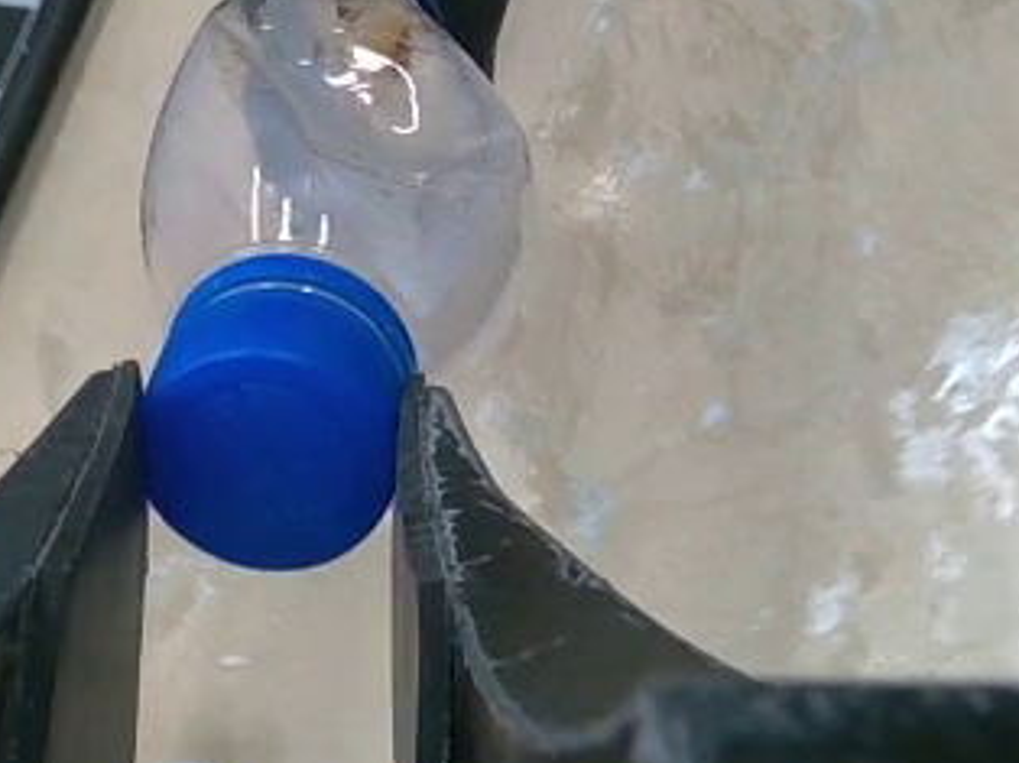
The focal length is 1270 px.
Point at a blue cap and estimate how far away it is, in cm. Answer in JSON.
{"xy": [277, 449], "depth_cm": 13.7}
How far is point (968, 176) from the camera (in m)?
0.379
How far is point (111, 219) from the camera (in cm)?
45.9
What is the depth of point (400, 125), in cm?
18.5
